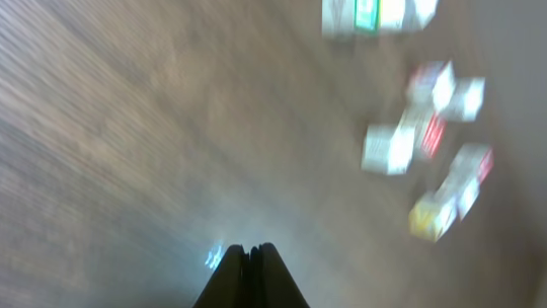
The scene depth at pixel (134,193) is 17.7cm.
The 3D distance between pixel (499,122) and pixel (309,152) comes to 39.9cm.
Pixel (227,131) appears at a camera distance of 21.0cm.
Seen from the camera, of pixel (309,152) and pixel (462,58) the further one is pixel (462,58).
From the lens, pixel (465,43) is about 40.7cm away.
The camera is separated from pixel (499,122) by 50.7cm.
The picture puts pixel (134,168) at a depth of 17.6cm.
